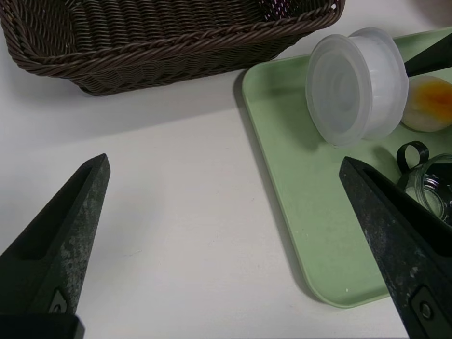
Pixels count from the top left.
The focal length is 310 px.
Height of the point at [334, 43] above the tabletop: 3.5 inches
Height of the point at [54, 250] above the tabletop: 9.0 inches
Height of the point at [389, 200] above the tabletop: 8.6 inches
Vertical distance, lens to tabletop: 12.1 inches
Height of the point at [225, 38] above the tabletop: 3.9 inches
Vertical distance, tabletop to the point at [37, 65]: 4.1 inches
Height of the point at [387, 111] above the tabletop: 3.4 inches
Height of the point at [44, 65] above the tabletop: 4.0 inches
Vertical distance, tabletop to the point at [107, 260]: 0.0 inches
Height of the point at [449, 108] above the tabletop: 1.4 inches
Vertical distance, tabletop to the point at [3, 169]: 0.0 inches
